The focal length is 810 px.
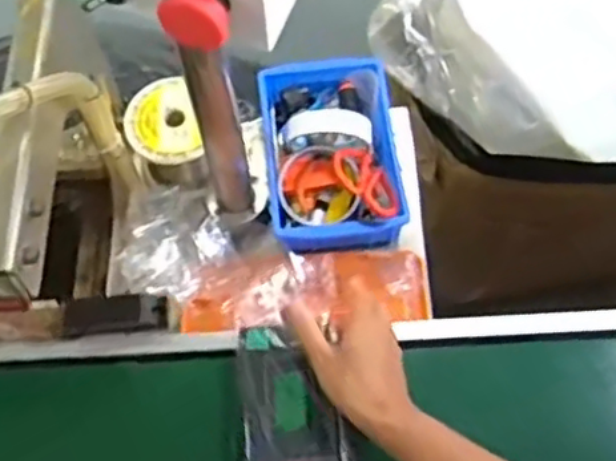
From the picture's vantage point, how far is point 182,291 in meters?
0.798

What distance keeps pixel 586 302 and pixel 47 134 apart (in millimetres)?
1109

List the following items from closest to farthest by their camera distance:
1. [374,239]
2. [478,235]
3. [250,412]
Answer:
[250,412], [374,239], [478,235]

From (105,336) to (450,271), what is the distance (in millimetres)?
764

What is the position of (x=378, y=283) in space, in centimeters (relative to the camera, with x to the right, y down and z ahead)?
(6.9, 5.1, 79.5)

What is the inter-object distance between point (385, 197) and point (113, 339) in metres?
0.288

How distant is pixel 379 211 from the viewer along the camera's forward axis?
2.525 ft

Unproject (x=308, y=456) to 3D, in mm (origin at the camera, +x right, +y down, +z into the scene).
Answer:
(1, 177, 658)

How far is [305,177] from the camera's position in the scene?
0.826 m

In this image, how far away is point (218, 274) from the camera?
813 millimetres

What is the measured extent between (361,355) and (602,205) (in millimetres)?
737

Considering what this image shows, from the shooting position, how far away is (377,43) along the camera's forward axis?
1.065m

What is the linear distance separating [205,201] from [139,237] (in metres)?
0.075

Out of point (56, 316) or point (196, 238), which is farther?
point (196, 238)

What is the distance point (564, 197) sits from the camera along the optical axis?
121.2cm

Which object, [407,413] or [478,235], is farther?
[478,235]

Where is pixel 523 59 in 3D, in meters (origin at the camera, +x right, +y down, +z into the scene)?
(0.340, -0.270, 1.250)

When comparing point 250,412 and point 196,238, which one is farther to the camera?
point 196,238

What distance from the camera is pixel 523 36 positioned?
123.0 cm

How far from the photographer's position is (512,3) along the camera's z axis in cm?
120.7

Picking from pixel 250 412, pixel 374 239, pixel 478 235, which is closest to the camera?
pixel 250 412

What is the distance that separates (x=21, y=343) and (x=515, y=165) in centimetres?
60.3

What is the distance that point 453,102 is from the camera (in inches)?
41.37
